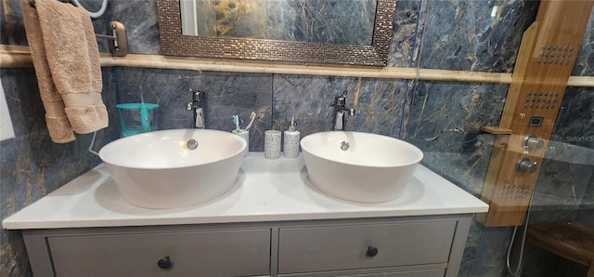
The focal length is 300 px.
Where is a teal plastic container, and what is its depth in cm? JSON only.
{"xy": [136, 118], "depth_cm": 118.2}
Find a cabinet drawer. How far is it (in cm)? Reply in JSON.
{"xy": [358, 244], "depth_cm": 96.2}
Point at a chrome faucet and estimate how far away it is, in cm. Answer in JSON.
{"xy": [197, 108], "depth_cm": 119.8}
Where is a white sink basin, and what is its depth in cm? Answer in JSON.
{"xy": [174, 166], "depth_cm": 86.4}
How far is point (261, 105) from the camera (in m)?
1.304
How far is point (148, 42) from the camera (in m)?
1.193
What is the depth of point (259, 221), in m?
0.888
